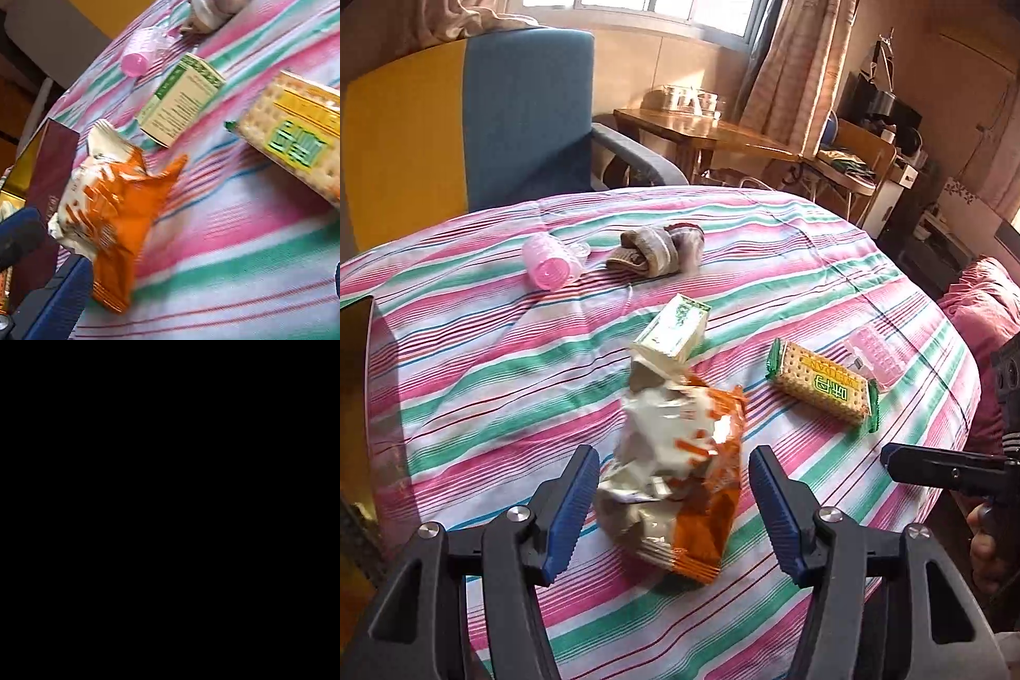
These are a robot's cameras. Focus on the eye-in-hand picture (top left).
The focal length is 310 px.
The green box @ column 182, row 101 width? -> approx. 3.9 cm
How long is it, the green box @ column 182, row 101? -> approx. 7.1 cm
